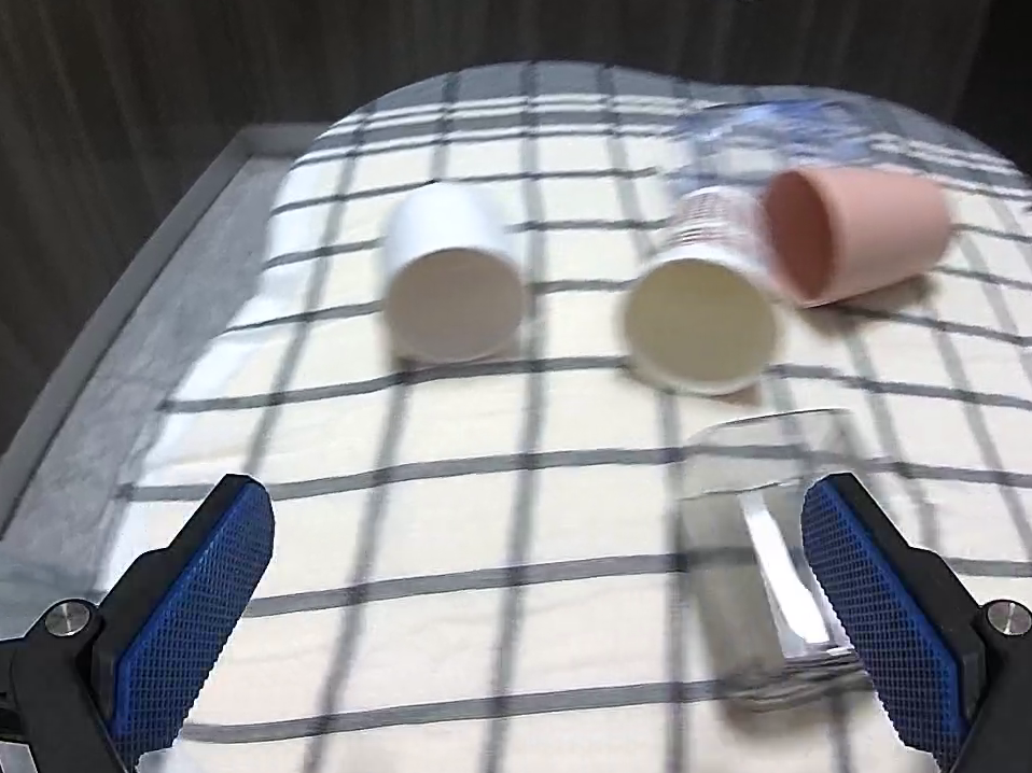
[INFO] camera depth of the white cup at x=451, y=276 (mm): 278
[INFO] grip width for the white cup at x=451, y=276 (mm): 58
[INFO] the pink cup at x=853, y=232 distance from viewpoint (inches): 11.8
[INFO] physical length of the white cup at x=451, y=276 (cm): 8.4
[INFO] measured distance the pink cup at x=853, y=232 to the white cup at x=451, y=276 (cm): 19.6
